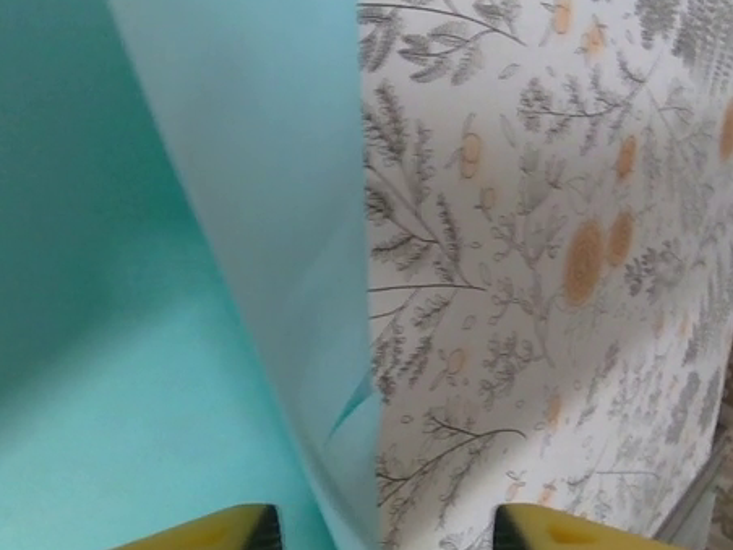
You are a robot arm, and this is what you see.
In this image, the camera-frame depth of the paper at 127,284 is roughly 11.9 cm.
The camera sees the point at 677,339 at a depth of 41.7 cm.
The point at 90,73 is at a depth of 10.7 cm.
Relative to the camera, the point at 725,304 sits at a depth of 50.5 cm.
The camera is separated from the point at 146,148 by 11.7 cm.
